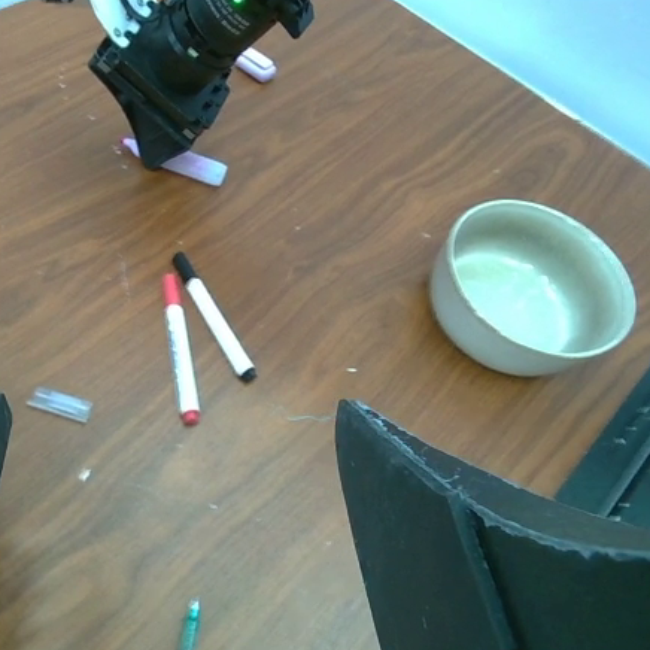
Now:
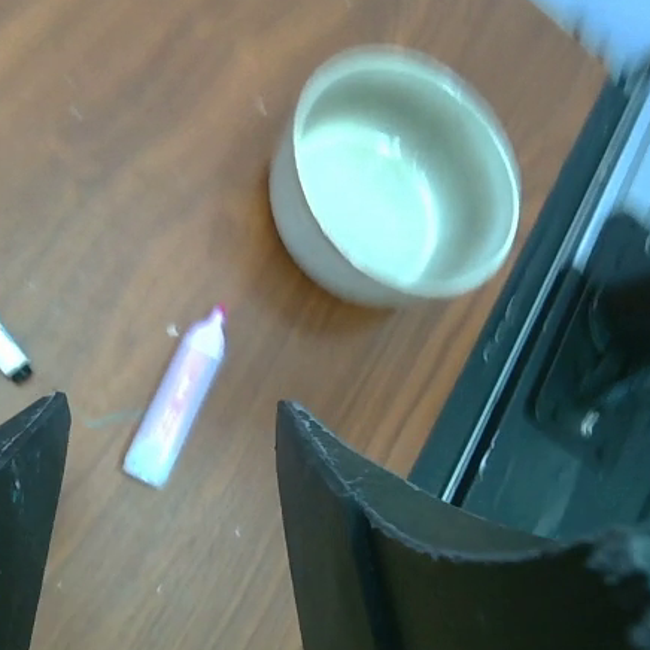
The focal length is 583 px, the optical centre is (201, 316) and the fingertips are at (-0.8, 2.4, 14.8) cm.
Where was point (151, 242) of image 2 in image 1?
[341, 311]
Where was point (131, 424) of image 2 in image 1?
[318, 424]
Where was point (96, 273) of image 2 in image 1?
[303, 324]
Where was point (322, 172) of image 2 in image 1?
[471, 277]
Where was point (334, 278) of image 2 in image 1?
[476, 342]
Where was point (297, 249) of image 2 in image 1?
[449, 323]
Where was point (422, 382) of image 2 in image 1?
[555, 444]
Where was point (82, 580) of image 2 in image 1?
[274, 520]
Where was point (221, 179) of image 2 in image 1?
[394, 278]
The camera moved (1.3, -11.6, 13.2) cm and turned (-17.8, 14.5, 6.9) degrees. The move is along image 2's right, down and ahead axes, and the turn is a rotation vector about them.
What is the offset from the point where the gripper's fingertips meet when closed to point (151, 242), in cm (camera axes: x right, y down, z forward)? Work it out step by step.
Same point in image 1: (341, 311)
Lens distortion: small
Without the rotation = (341, 311) rotated by (17.8, -14.5, -6.9) degrees = (181, 117)
Shift in y = 117 - 242 = -125 px
Pixels from centre = 117 - 316 = -199 px
Depth = (focal length * move down - pixels from centre * move ahead) / shift = (583 * (-11.6) - (-199) * 13.2) / (-125) = (-6762.8 - (-2626.8)) / (-125) = -4136 / (-125) = 33.1 cm
Right of the camera = (x - centre x) * depth / focal length = (151 - 201) * 33.1 / 583 = -2.8 cm
Down from the camera = (y - centre y) * depth / focal length = (242 - 316) * 33.1 / 583 = -4.2 cm
Offset = (right, down, depth) - fingertips = (-2.8, -4.2, 33.1) - (-0.8, 2.4, 14.8) = (-2.0, -6.6, 18.3) cm
If I closed now, would that point be between the fingertips? no
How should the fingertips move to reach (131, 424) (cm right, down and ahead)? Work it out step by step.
Same point in image 1: (318, 424)
Lens distortion: small
Without the rotation = (318, 424) rotated by (17.8, -14.5, -6.9) degrees = (169, 235)
Shift in y = 235 - 424 = -189 px
Pixels from centre = 235 - 316 = -81 px
Depth = (focal length * move down - pixels from centre * move ahead) / shift = (583 * (-11.6) - (-81) * 13.2) / (-189) = (-6762.8 - (-1069.2)) / (-189) = -5693.6 / (-189) = 30.1 cm
Right of the camera = (x - centre x) * depth / focal length = (131 - 201) * 30.1 / 583 = -3.6 cm
Down from the camera = (y - centre y) * depth / focal length = (424 - 316) * 30.1 / 583 = 5.6 cm
Offset = (right, down, depth) - fingertips = (-3.6, 5.6, 30.1) - (-0.8, 2.4, 14.8) = (-2.8, 3.2, 15.3) cm
If I closed now, would that point be between the fingertips? no
